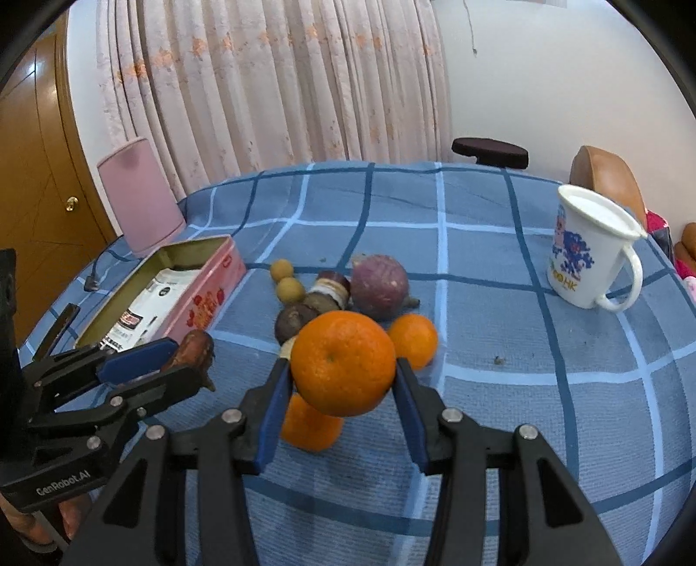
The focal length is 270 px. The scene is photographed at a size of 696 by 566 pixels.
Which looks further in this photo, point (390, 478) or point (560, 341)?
point (560, 341)

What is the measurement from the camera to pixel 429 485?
114mm

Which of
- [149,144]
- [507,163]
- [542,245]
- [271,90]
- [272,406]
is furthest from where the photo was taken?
[507,163]

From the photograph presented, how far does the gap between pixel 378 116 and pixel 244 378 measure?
1.80 meters

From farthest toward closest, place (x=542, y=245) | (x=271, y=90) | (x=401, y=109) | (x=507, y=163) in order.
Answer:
(x=401, y=109) > (x=507, y=163) > (x=271, y=90) > (x=542, y=245)

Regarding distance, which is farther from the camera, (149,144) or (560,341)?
(149,144)

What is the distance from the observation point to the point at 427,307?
21.6cm

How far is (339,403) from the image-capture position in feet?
0.33

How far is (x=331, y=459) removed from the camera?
0.14m

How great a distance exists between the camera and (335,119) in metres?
1.20

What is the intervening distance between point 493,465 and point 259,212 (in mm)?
442

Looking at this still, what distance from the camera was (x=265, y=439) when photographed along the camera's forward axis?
0.07 metres

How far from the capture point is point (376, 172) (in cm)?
36.4

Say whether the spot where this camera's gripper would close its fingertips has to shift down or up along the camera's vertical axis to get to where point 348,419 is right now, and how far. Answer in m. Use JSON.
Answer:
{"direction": "down", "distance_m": 0.040}

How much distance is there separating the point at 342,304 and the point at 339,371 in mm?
114

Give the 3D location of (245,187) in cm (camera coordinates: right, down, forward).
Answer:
(-17.4, -20.3, 43.7)

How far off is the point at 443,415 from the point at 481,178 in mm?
350

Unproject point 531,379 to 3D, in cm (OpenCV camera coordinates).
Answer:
(13.7, 5.8, 14.8)

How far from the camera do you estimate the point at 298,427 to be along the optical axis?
5.06 inches

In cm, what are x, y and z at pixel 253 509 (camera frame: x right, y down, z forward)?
(-5.1, 12.5, 11.4)

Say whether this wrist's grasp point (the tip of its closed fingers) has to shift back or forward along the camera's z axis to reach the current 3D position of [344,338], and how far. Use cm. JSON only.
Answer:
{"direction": "back", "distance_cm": 2.7}

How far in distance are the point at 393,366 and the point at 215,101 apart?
1.24 meters

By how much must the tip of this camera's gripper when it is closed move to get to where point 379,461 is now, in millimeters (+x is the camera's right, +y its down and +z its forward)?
(22, 58, 3)

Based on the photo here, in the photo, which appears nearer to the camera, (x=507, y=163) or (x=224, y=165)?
(x=224, y=165)

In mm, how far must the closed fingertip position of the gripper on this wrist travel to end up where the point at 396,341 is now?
53

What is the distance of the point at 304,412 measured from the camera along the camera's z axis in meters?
0.13

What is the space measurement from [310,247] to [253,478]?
0.25 meters
